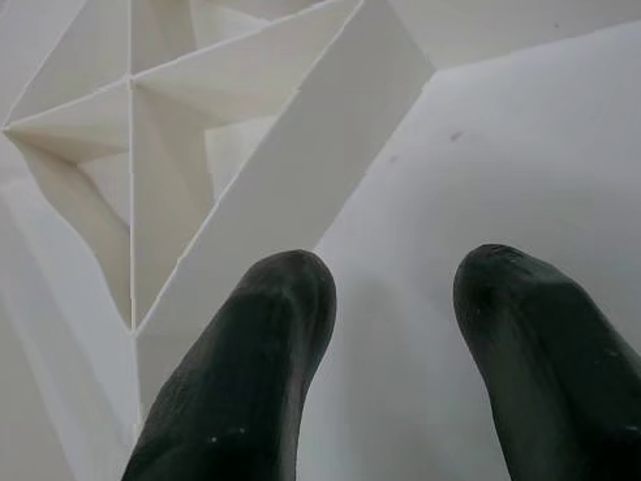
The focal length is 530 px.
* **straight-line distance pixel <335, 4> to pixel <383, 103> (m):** 0.03
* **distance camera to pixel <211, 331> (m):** 0.07
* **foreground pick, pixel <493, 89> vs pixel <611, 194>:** pixel <611, 194>
